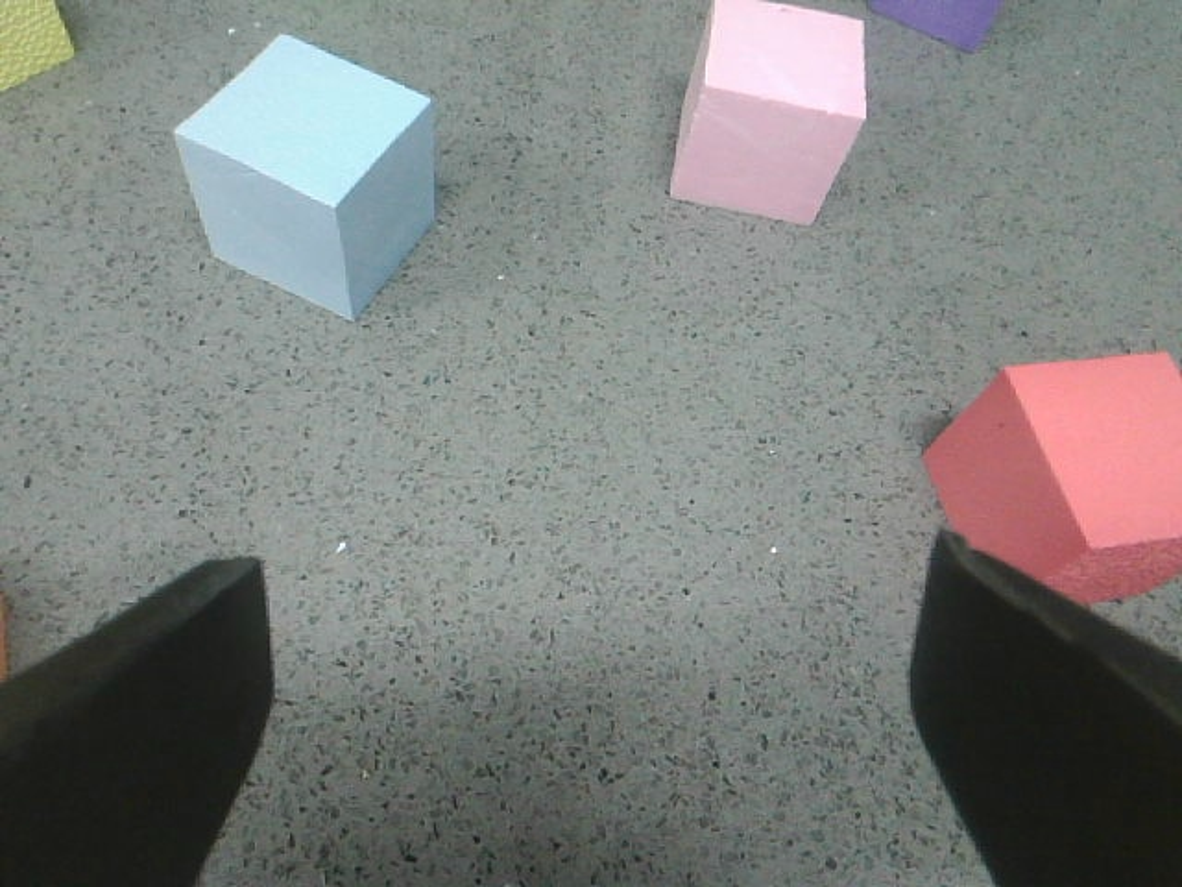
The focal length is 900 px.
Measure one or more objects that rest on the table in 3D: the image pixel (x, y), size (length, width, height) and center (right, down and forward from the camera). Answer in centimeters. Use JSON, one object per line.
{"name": "light blue cube", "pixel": [311, 172], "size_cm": [6.1, 6.0, 6.1], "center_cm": [-9.6, -9.0, 32.0]}

